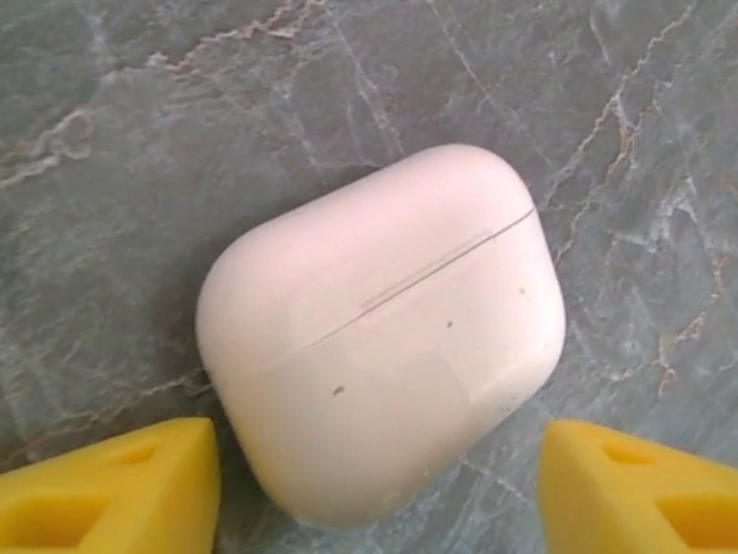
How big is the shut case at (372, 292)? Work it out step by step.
Real span: about 4.3 cm
Edges: (328, 195), (451, 463)
Apparent span = sqrt((451 - 328)^2 + (463 - 195)^2) = 295 px
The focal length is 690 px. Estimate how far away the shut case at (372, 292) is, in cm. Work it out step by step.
Depth = focal length * real span / apparent span = 690 * 4.3 / 295 = 10.1 cm
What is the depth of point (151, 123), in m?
0.099
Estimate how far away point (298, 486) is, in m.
0.089
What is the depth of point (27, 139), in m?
0.090
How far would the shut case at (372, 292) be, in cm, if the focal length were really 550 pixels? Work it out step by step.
Depth = focal length * real span / apparent span = 550 * 4.3 / 295 = 8.0 cm
